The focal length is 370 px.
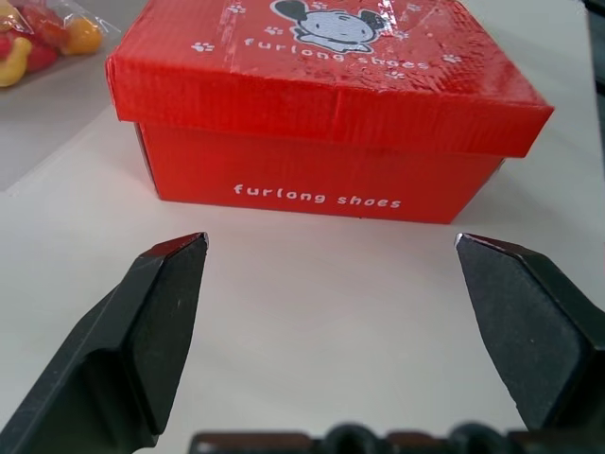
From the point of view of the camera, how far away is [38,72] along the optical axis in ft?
0.922

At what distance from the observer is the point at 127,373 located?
0.198ft

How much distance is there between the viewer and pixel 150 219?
0.717ft

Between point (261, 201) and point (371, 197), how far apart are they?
0.066 m

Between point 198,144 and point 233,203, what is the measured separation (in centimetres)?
4.9

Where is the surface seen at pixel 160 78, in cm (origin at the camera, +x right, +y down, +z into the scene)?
(-6.2, -6.5, 15.9)

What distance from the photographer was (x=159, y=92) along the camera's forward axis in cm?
16.2

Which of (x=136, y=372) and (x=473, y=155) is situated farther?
(x=473, y=155)

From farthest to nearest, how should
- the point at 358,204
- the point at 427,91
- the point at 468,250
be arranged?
the point at 358,204 → the point at 427,91 → the point at 468,250

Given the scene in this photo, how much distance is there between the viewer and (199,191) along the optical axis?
0.713ft

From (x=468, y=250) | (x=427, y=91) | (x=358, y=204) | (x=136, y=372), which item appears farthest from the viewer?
(x=358, y=204)

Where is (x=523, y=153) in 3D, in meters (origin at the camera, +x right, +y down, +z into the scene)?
(0.110, -0.038, 0.183)

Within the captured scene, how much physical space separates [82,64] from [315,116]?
233mm

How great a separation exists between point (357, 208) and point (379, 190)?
0.064 feet

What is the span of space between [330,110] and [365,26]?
8.1cm

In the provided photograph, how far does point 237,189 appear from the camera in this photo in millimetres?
215

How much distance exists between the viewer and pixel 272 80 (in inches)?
6.27

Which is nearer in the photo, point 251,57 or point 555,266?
point 555,266

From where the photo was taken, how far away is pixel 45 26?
10.45 inches

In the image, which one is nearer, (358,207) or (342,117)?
(342,117)

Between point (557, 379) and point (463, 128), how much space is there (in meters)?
0.137

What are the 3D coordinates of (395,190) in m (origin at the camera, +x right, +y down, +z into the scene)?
(0.053, -0.022, 0.213)

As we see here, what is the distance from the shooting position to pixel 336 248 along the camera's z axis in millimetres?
219
